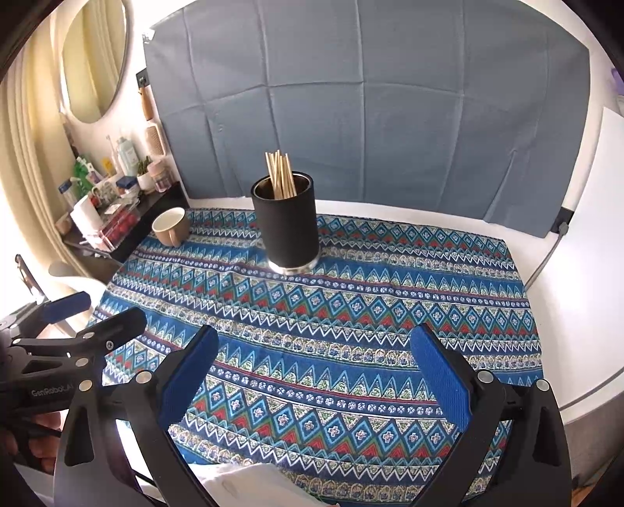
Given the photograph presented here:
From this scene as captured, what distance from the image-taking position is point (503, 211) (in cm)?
46.6

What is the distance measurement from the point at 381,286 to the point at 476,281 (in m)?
0.210

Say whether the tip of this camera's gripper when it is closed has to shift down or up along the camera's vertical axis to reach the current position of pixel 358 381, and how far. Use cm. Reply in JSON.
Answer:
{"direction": "down", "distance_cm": 13.7}

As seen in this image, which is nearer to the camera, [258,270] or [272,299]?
[272,299]

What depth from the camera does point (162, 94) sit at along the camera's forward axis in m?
0.459

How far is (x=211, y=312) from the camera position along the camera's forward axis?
0.406m

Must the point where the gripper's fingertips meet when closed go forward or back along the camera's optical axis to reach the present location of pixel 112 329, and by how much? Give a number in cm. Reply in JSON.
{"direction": "back", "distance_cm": 3.5}

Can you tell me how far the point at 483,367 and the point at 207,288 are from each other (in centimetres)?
52.6

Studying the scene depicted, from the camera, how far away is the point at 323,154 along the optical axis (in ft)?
1.705

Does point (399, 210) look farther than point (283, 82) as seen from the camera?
Yes

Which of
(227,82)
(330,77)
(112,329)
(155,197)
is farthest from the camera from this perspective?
(155,197)

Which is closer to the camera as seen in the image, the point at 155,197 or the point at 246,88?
the point at 246,88

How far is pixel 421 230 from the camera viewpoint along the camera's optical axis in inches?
20.08

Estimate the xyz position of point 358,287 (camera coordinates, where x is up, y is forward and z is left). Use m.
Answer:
(-0.050, 0.427, -0.086)

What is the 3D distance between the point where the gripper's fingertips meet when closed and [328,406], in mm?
229

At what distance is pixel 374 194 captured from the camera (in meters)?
0.564

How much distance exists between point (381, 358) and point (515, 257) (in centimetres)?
45.3

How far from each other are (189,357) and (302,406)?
265mm

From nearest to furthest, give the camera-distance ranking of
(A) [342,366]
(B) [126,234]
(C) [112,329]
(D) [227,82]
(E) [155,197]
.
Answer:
(C) [112,329]
(A) [342,366]
(D) [227,82]
(B) [126,234]
(E) [155,197]

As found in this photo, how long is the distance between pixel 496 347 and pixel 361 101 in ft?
1.740

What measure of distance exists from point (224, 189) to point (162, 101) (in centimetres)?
35.1

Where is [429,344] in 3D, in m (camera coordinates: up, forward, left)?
(-0.038, 0.094, -0.053)

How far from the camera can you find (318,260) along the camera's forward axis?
481mm

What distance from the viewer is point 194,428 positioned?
0.259 m

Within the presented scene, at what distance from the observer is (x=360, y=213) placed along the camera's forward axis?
57.7 centimetres

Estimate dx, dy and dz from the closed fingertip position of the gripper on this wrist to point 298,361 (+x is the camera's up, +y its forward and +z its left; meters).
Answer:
(-0.116, 0.209, 0.021)

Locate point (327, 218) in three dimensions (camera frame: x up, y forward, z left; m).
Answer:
(0.098, 0.568, -0.039)
